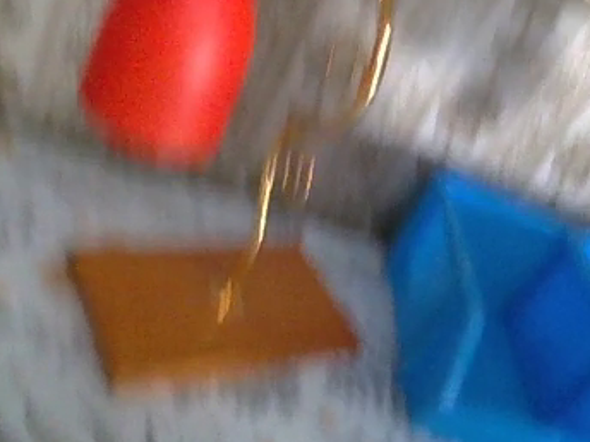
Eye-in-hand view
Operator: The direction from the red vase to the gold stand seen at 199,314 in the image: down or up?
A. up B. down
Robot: B
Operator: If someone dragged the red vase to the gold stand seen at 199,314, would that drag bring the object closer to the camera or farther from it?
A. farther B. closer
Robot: A
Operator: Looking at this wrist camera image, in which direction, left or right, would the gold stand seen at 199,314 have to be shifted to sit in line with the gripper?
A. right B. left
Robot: A
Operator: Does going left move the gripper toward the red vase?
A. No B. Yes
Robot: B
